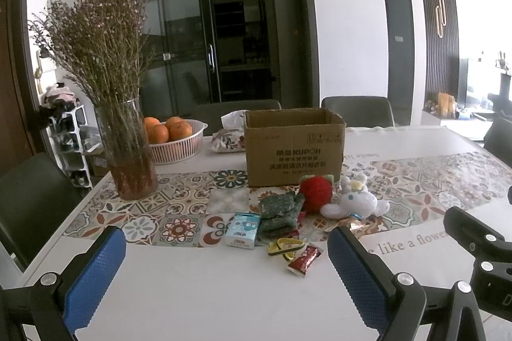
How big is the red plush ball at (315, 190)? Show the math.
Real span ≈ 6.5 cm
Opposite edges: (313, 176), (319, 209)
Apparent span = √((319 − 313)² + (209 − 176)²) = 34 px
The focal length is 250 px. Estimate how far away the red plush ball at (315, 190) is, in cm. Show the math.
Distance = focal length × real span / apparent span = 250 × 6.5 / 34 = 47.8 cm
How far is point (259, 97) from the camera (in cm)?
191.9
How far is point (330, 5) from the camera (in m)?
1.354
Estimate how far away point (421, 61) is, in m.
2.138
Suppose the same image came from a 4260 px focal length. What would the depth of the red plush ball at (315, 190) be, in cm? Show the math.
Distance = focal length × real span / apparent span = 4260 × 6.5 / 34 = 814.4 cm
